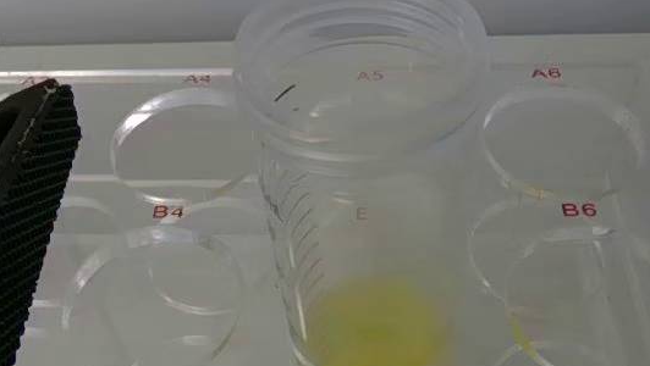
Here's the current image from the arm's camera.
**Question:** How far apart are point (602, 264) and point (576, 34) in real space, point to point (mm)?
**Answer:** 117 millimeters

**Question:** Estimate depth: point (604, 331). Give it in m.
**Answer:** 0.200 meters

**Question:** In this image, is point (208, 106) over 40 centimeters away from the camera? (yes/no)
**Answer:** No

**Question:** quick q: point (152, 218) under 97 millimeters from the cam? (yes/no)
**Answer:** No

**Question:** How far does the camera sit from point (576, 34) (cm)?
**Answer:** 29.8 centimeters

